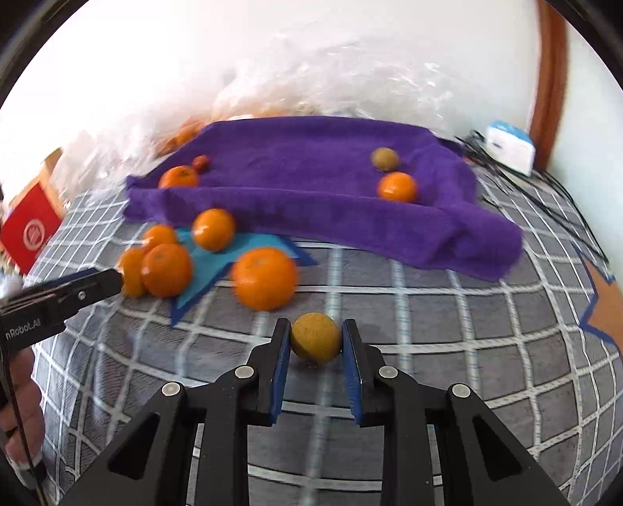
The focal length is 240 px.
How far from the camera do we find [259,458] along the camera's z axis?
3.23 inches

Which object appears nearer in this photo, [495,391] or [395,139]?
[495,391]

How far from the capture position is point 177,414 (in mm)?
50

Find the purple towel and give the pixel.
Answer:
[311, 185]

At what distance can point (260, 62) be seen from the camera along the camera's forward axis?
33.1 cm

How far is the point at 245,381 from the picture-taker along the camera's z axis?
6.9cm

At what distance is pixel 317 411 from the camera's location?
101mm

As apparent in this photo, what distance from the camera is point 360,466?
77 mm

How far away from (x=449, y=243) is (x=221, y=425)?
159mm

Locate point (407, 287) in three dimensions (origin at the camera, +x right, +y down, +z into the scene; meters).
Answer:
(0.063, 0.022, 0.148)

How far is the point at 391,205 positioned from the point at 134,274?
193 mm

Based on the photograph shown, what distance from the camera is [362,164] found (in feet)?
0.85

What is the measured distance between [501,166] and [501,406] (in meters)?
0.36

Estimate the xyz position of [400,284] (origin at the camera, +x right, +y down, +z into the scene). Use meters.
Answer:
(0.058, 0.020, 0.151)

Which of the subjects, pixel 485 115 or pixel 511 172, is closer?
pixel 511 172

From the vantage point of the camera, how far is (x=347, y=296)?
0.15 metres

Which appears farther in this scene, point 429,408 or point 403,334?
point 403,334

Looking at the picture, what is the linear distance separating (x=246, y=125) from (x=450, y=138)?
0.33 metres
